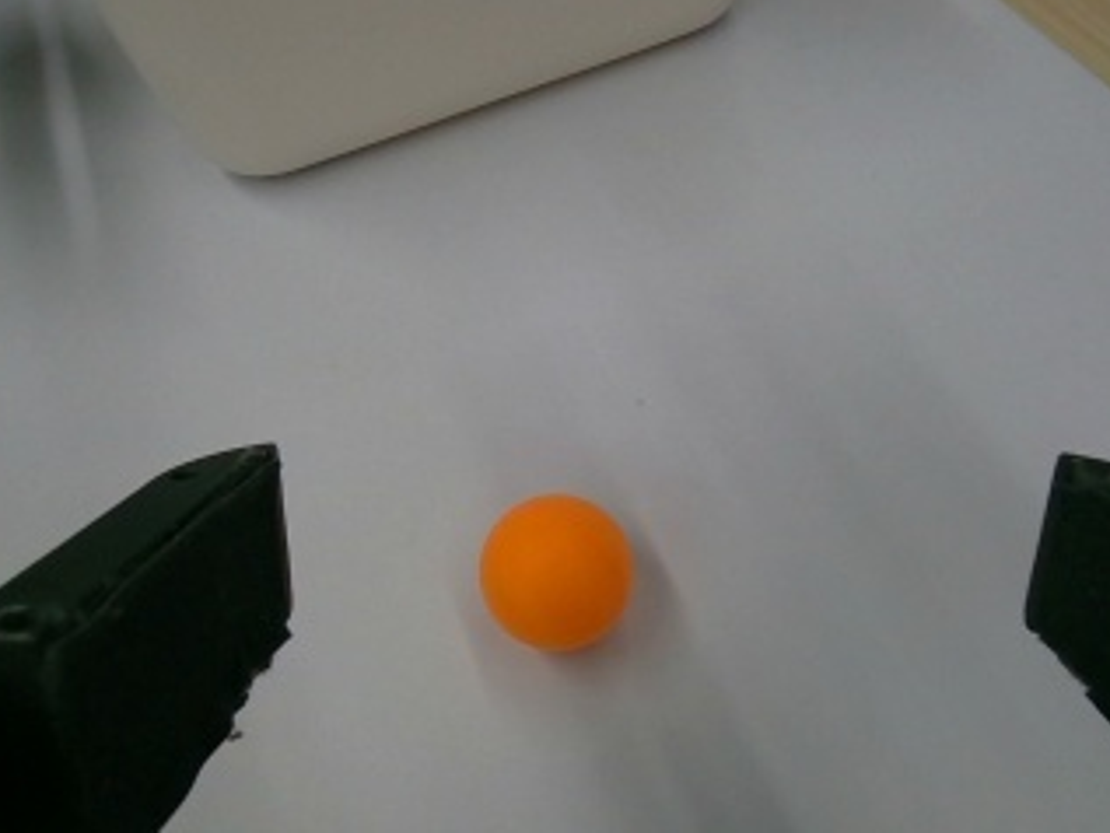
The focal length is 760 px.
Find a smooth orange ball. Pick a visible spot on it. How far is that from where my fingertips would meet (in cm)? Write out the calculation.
Where the fingertips would meet: at (639, 471), depth ≈ 11.2 cm
Smooth orange ball: at (558, 558), depth ≈ 18.4 cm
Ahead = object depth − fingertip depth = 18.4 − 11.2 = 7.2 cm
Right of the fingertips ≈ -1.4 cm
Down from the fingertips ≈ 2.6 cm
Distance = √(ahead² + right² + down²) = √(7.2² + (-1.4)² + 2.6²) = 7.8 cm
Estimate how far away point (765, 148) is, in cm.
29.6
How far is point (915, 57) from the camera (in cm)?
31.9
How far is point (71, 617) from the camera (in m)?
0.052
